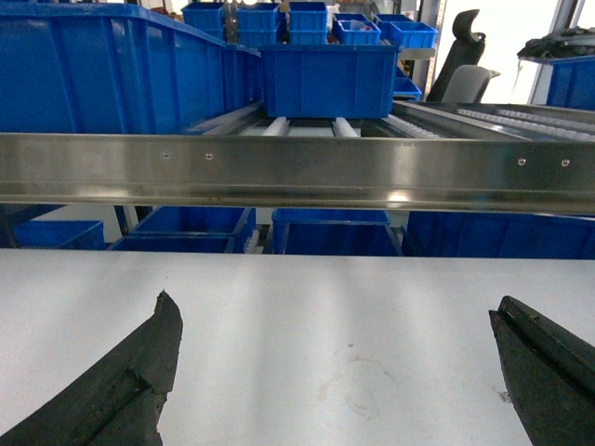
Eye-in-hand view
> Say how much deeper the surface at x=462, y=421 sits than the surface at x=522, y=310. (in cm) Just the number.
25.1
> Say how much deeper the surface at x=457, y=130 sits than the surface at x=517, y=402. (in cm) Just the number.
68.7
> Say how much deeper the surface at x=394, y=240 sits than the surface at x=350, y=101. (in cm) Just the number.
18.6
